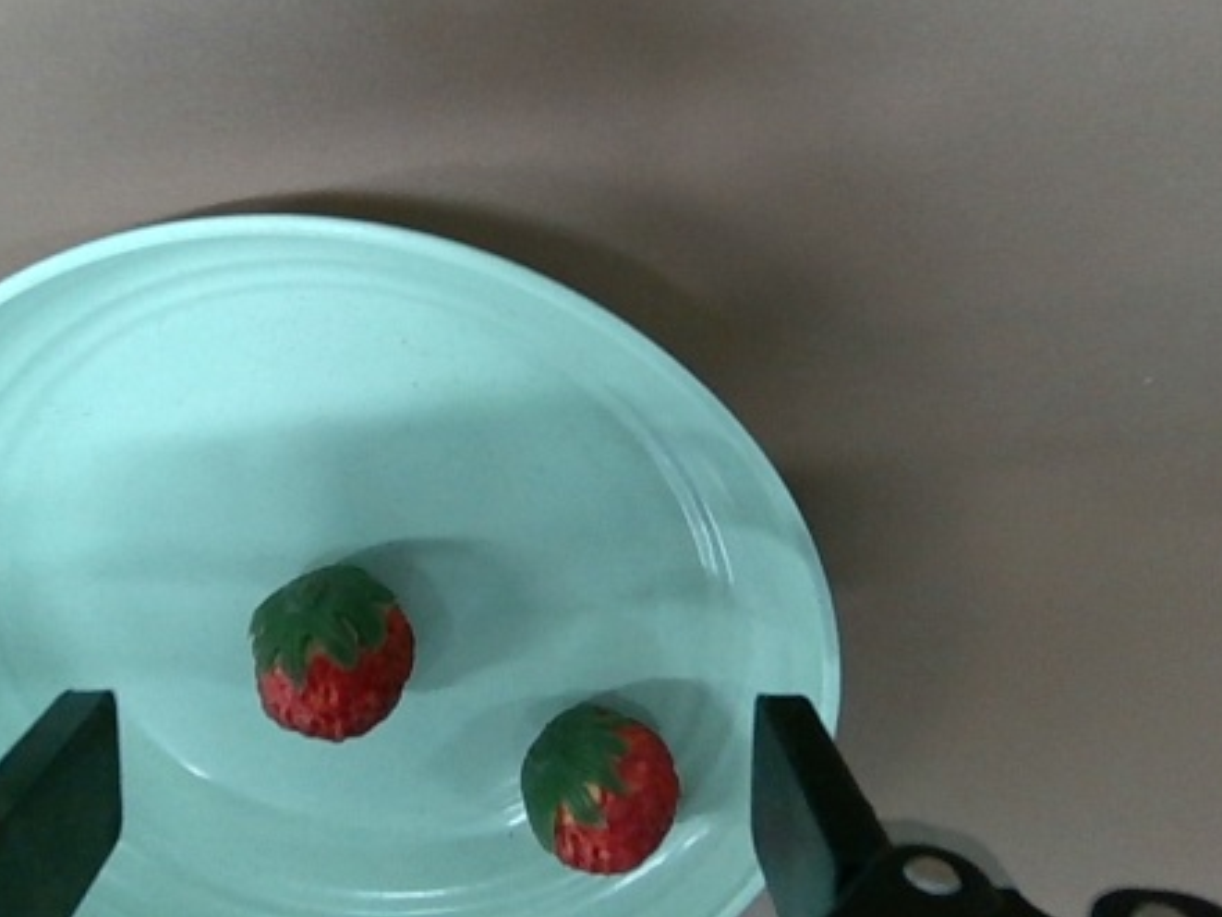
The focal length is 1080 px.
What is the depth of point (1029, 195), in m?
0.190
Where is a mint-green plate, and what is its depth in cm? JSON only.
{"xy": [195, 411], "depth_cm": 21.2}
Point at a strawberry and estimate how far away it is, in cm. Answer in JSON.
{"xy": [336, 633], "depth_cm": 20.1}
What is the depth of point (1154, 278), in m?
0.194
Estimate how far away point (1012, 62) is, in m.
0.182
